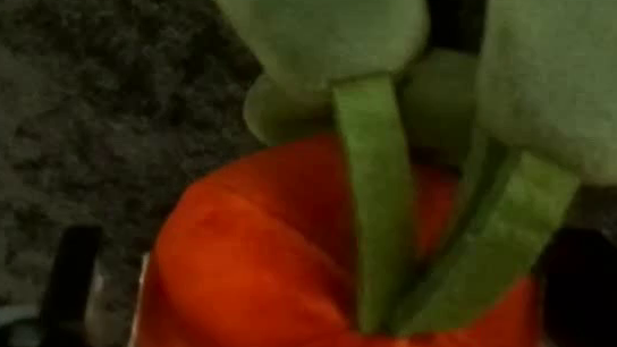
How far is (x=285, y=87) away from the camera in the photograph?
0.450ft

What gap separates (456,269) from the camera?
0.13 m

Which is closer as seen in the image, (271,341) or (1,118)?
(271,341)

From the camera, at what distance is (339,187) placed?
0.15 m

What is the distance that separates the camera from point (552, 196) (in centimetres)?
12.3

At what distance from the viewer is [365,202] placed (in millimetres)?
130

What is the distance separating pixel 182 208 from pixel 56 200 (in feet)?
0.23

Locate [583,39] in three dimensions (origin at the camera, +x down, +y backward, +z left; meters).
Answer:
(-0.018, -0.120, -0.037)

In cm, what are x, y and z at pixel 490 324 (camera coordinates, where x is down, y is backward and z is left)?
(2.5, -14.8, -3.0)

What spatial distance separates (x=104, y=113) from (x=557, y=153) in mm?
116

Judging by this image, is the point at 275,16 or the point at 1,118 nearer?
the point at 275,16

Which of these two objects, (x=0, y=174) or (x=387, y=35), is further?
(x=0, y=174)

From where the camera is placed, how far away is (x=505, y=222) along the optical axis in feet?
0.41

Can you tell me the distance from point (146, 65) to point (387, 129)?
85mm

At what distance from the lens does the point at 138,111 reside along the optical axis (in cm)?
20.0

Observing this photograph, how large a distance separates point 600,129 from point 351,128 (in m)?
0.03

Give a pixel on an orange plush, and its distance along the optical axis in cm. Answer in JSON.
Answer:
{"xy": [281, 320], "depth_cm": 13.9}

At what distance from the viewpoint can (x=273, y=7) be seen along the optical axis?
0.14m
